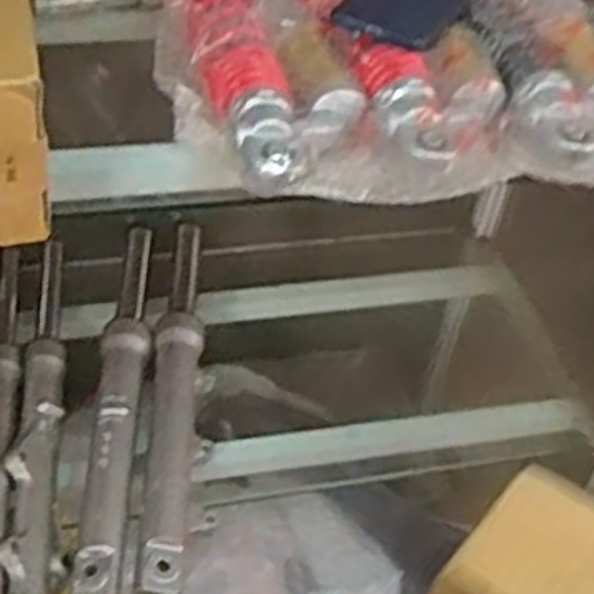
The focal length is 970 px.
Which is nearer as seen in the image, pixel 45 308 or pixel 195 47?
pixel 195 47

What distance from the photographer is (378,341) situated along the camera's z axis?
133.3 centimetres

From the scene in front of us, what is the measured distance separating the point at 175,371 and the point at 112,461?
0.139 meters

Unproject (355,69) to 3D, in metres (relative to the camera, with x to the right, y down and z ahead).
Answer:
(0.042, -0.168, 0.734)

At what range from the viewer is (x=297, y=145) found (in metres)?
0.654

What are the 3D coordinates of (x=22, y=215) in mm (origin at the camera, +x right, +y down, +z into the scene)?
(-168, -50, 593)

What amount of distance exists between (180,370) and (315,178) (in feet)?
1.217

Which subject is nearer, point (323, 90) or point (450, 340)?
point (323, 90)

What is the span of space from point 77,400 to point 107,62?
0.358 m

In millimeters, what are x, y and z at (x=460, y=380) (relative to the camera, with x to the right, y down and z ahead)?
(224, 115, 1350)

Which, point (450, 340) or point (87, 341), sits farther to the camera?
point (450, 340)

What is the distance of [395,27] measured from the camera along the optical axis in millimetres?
736

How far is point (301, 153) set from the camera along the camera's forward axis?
64.7cm

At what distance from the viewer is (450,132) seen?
684 mm

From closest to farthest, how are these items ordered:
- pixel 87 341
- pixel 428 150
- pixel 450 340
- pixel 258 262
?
pixel 428 150, pixel 87 341, pixel 258 262, pixel 450 340

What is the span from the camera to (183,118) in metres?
0.709

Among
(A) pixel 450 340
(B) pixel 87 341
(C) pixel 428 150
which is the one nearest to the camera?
(C) pixel 428 150

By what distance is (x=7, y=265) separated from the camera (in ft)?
3.535

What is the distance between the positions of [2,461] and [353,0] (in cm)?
49.6

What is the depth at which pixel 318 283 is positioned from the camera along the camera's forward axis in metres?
1.185

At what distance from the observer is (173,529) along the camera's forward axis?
32.93 inches

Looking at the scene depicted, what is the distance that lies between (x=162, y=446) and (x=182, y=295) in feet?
0.714

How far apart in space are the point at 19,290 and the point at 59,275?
4.9cm
